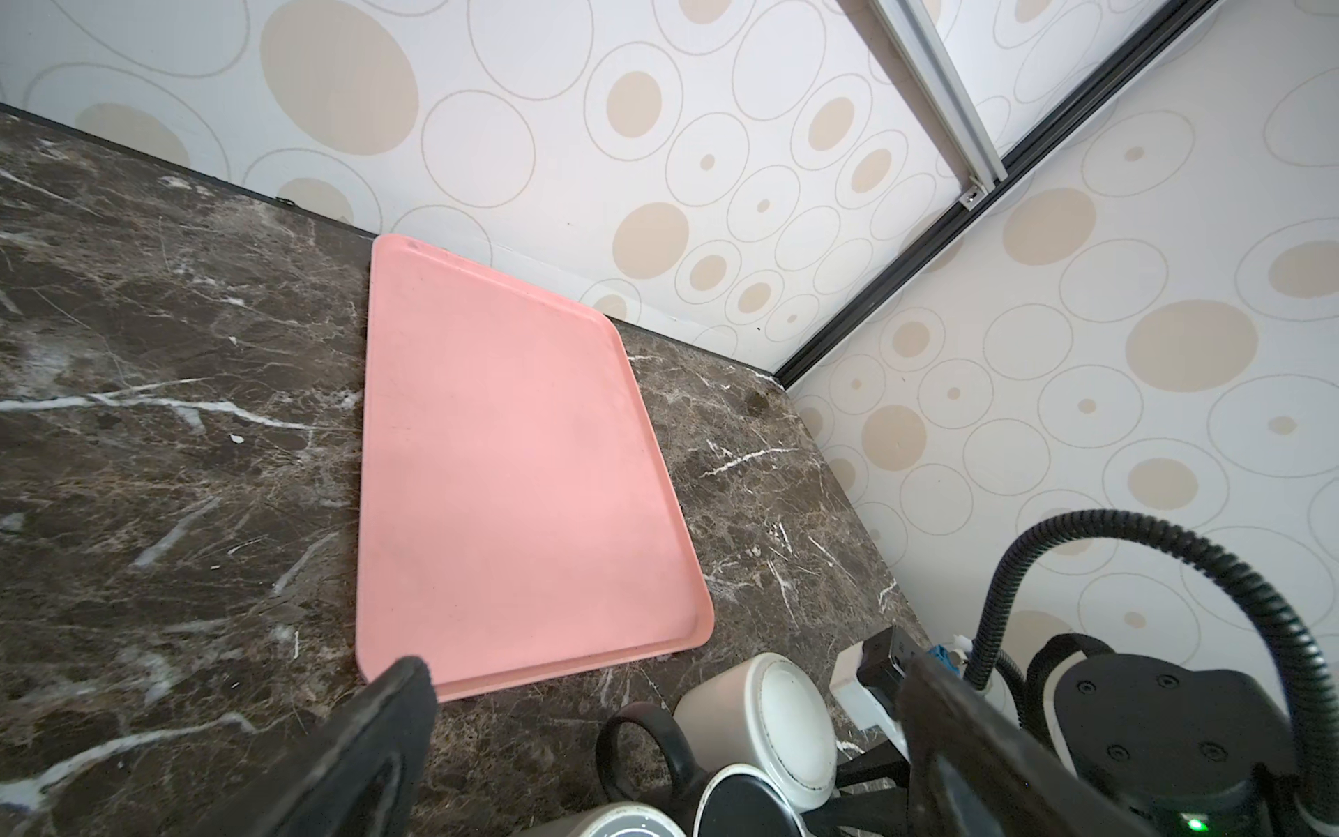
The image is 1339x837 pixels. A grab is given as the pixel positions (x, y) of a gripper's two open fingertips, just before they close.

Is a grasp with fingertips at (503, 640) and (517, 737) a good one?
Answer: Yes

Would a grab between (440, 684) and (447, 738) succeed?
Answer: No

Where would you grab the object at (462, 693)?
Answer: [[518, 661], [524, 709]]

